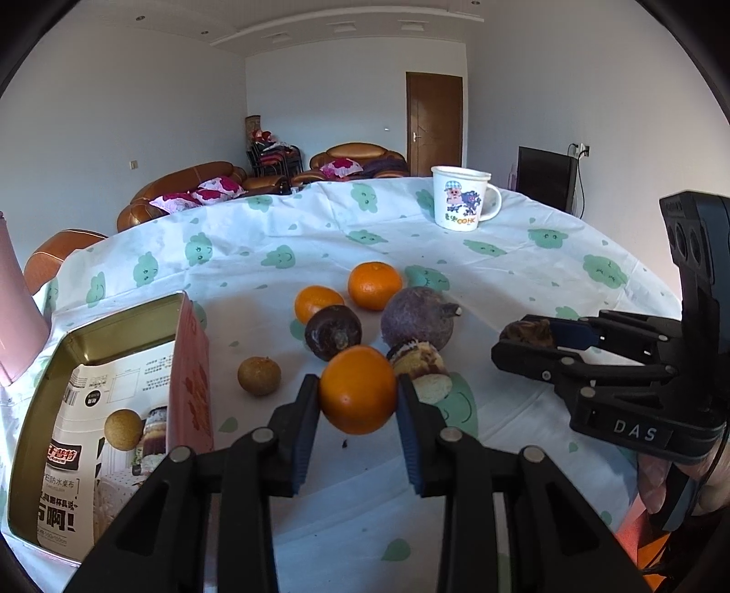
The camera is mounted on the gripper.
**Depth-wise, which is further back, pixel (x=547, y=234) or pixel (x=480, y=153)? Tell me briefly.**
Pixel (x=480, y=153) is further.

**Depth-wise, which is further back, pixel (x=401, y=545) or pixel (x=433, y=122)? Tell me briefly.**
Pixel (x=433, y=122) is further.

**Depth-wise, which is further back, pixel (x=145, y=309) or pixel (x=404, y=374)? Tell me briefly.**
Pixel (x=145, y=309) is further.

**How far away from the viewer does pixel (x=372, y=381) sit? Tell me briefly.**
Close to 4.3 in.

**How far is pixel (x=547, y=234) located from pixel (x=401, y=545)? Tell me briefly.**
Around 16.8 in, point to point.

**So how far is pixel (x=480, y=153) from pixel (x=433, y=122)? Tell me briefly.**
About 36.8 in.

